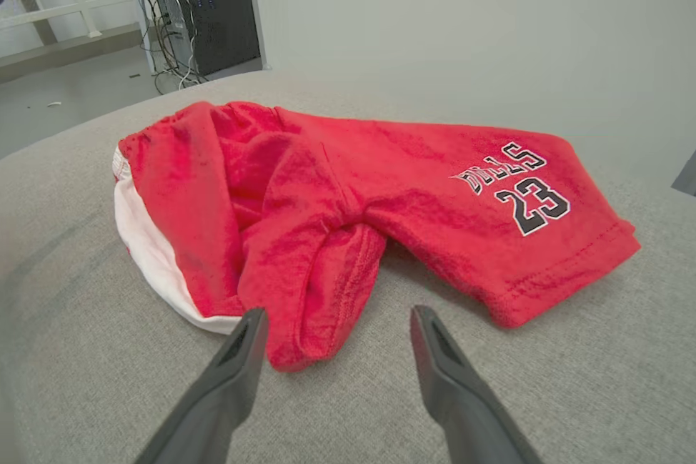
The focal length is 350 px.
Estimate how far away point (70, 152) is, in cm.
36.9
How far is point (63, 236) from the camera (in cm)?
27.0
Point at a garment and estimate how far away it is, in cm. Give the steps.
Pixel: (376, 186)
Edge pixels: (115, 221), (609, 272)
Span in pixels = √((609 - 115)² + (272 - 221)²) = 497 px
Actual span ≈ 28.8 cm
Depth = focal length × actual span / span in pixels = 350 × 28.8 / 497 = 20.3 cm
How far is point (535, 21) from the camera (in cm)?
51.6
